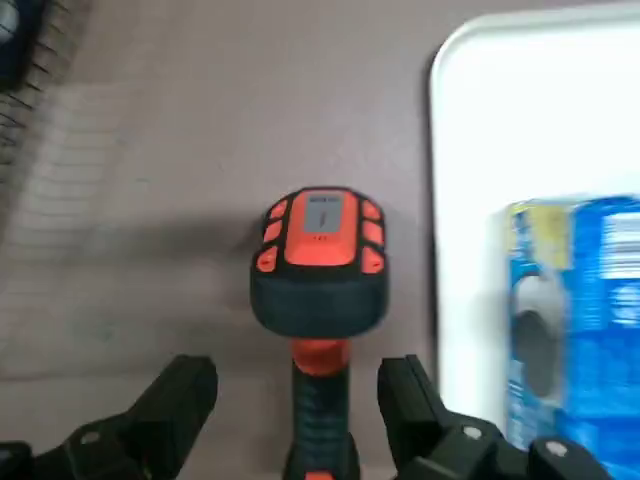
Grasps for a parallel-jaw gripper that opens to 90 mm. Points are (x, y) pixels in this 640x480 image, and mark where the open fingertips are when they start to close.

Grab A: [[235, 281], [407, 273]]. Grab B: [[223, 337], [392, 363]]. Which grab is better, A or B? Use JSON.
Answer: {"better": "A", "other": "slips"}

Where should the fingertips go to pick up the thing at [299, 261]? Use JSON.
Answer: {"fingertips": [[231, 245], [412, 285]]}

